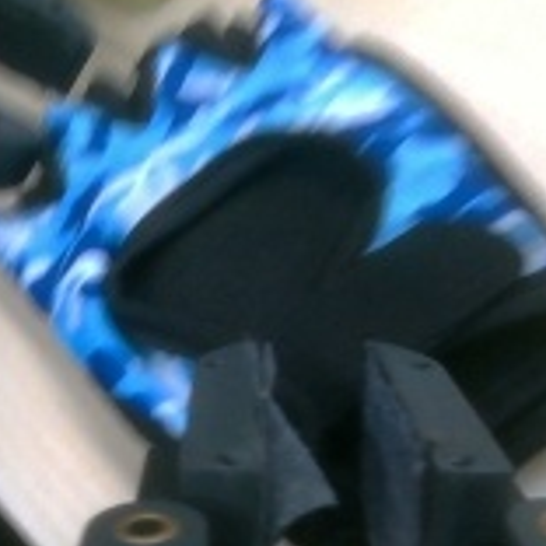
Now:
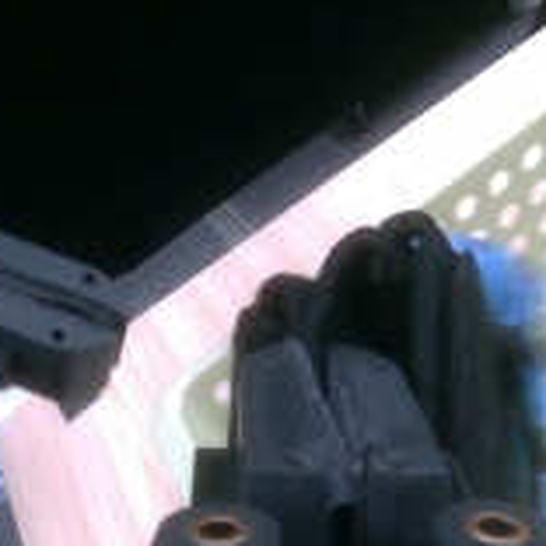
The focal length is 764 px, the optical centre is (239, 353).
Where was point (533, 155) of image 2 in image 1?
out of view
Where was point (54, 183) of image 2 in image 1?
out of view
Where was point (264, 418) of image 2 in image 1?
on the gripper
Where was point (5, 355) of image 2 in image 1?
moved
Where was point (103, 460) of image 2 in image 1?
out of view
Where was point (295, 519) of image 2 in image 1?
on the gripper
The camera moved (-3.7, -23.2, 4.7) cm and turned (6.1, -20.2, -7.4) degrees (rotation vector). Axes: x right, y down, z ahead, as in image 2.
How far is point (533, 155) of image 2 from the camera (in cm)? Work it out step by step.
Same point in image 1: out of view, so can't triangulate
Depth by eye ≈ 27.2 cm
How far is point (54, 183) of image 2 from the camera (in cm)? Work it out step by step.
Same point in image 1: out of view, so can't triangulate
Depth by eye ≈ 73.5 cm
